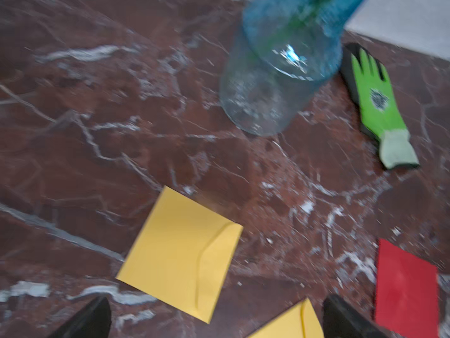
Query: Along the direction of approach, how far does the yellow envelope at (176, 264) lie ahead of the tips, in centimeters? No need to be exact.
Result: Roughly 12 centimeters
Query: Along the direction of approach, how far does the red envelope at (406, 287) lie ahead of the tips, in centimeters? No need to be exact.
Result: Roughly 15 centimeters
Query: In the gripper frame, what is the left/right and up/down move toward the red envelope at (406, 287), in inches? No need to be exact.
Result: Right by 11 inches, then down by 7 inches
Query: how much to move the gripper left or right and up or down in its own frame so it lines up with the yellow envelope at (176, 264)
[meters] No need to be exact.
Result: Left by 0.05 meters, then down by 0.10 meters
